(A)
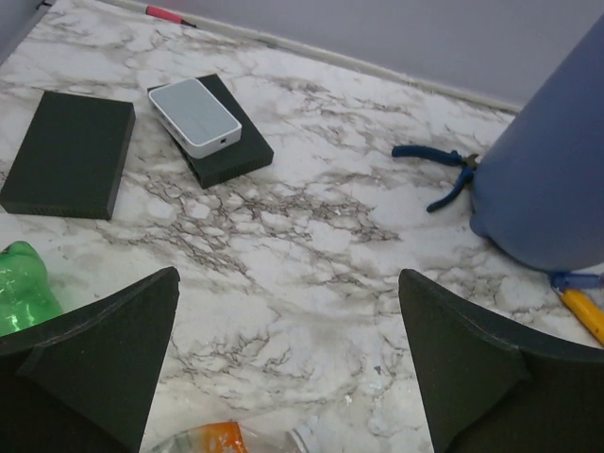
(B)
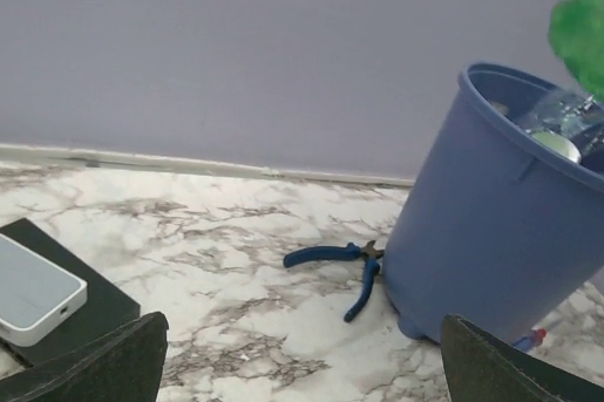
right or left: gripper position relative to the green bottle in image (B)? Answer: left
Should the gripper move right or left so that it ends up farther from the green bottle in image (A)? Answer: right
